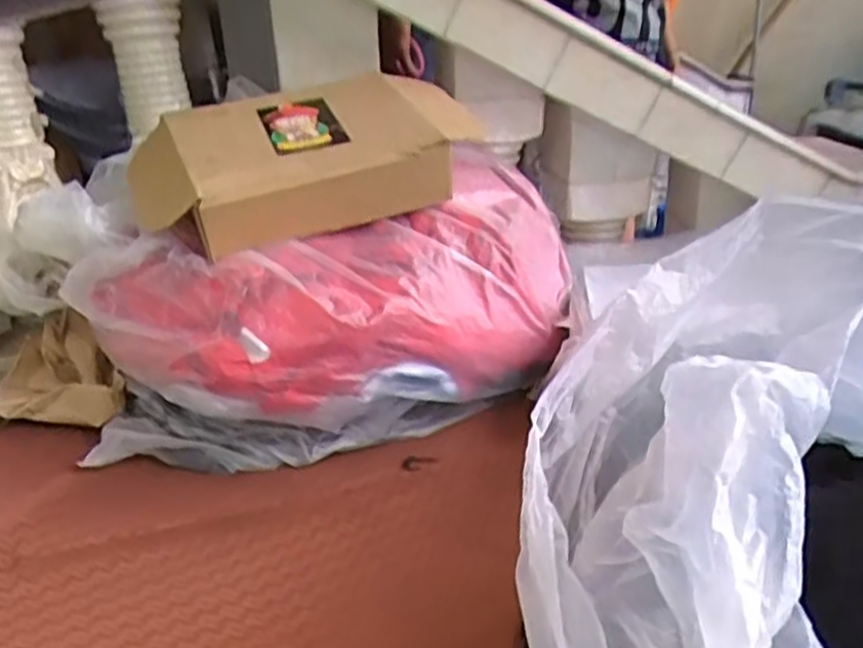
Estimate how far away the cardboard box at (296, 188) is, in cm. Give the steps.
Endpoints: (132, 202), (479, 122)
True span ≈ 39.5 cm
Span in pixels = sqrt((479 - 132)^2 + (202 - 122)^2) = 356 px
Focal length ≈ 760 px
Distance = focal length * true span / span in pixels = 760 * 39.5 / 356 = 84.3 cm
